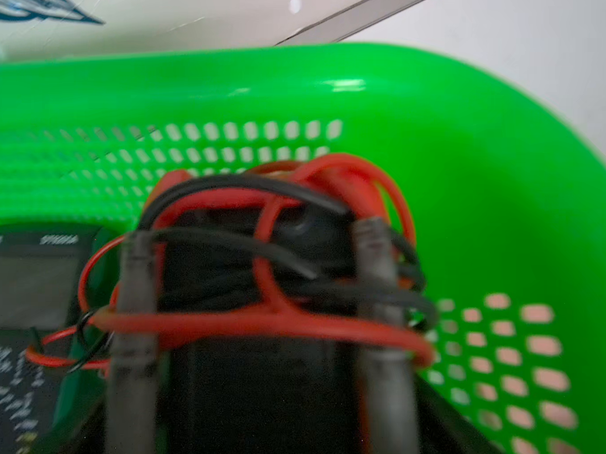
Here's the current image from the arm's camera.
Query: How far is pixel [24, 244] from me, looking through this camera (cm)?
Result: about 14.0 centimeters
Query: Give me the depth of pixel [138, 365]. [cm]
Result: about 6.2 centimeters
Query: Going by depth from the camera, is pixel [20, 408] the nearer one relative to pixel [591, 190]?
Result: no
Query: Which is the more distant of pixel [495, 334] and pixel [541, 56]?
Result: pixel [541, 56]
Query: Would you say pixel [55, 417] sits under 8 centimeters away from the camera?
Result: no
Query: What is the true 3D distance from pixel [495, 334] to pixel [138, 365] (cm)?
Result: about 10.4 centimeters
